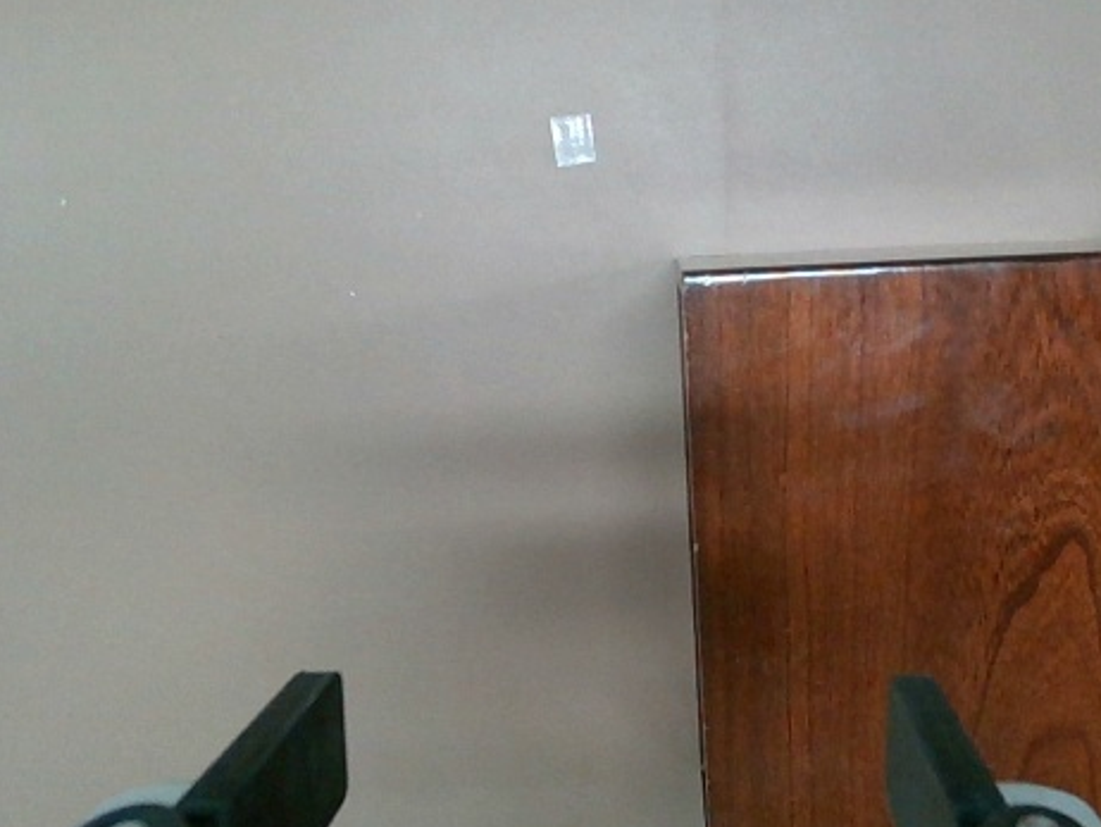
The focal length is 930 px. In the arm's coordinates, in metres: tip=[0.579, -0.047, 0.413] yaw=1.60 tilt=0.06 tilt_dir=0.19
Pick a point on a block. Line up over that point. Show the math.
Block: at (1009, 480)
Where the gripper would land: (652, 352)
Error right in the picture: about 0.149 m
Error up in the picture: about -0.025 m
Picture right, in the arm's axes = (cos(yaw), sin(yaw)) = (cos(1.60), sin(1.60)) = (-0.029, 1.000)
Picture up, in the arm's axes = (-sin(yaw), cos(yaw)) = (-1.000, -0.029)
Move = error right * picture right + error up * picture up = 0.149 * (-0.029, 1.000) + (-0.025) * (-1.000, -0.029) = (0.021, 0.150) m
Target = tip + move = (0.579, -0.047) + (0.021, 0.150) = (0.600, 0.103) m
Distance to move = sqrt(0.021^2 + 0.150^2) = 0.151 m
Lined up to begin with (within 0.02 m)? 0.151 >= 0.02, so no
